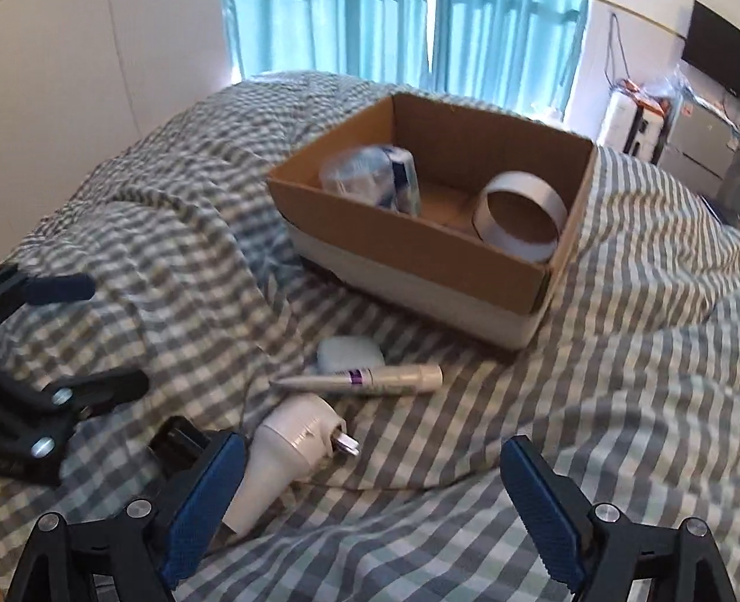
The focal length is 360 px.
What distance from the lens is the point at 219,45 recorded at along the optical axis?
2.443ft

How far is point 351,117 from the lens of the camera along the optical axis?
0.310 m

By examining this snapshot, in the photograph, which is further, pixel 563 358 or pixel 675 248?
pixel 675 248

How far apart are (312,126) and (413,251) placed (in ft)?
1.248

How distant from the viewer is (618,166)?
415mm

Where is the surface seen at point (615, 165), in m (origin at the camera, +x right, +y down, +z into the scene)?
(0.361, -0.212, 0.417)

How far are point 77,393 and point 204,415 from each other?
111 millimetres

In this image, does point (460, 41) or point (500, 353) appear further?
point (460, 41)

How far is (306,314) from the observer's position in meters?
0.294

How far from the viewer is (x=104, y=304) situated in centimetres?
20.7

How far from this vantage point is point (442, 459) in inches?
8.06

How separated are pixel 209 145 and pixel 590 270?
1.429 feet

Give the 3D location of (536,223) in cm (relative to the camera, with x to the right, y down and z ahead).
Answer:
(16.9, -8.3, 33.5)

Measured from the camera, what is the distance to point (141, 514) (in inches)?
2.30

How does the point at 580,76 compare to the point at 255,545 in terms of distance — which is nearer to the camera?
the point at 255,545

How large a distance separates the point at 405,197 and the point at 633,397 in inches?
10.07

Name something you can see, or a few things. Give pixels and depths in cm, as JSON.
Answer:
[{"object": "cardboard box", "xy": [415, 250], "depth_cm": 22.0}, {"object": "white charger", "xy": [281, 442], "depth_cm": 19.2}]

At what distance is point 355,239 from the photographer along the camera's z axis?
0.246 m
